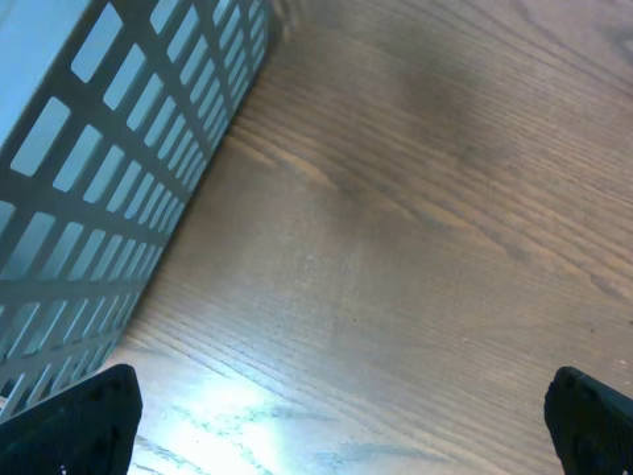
**Question:** Give the depth of point [387, 418] relative to the camera. Answer in a sentence.
**Answer:** Measured from the camera, point [387, 418] is 354 mm away.

**Question:** Camera distance of point [216, 122]? Answer in a sentence.
**Answer:** The estimated depth of point [216, 122] from the camera is 303 mm.

**Question:** What is the direct line distance between point [526, 83] and point [216, 122]? Answer in a sentence.
**Answer:** A string stretched from point [526, 83] to point [216, 122] would measure 295 mm.

**Question:** Which one's nearer, point [119, 441] or point [526, 83]? Answer in a sentence.
**Answer:** Of point [119, 441] and point [526, 83], the shallower in depth is point [119, 441].

**Question:** What is the distance between point [617, 314] and point [488, 381], measured point to point? Answer in a sentence.
**Answer:** The real-world distance between point [617, 314] and point [488, 381] is approximately 136 mm.

**Question:** From point [594, 301], how far is point [119, 441]? Answer in a sentence.
**Answer:** The vector from point [594, 301] to point [119, 441] has a length of 402 mm.

**Question:** Please report the distance between the lens and point [594, 301]. Answer in a sentence.
**Answer:** The distance between the lens and point [594, 301] is 370 mm.

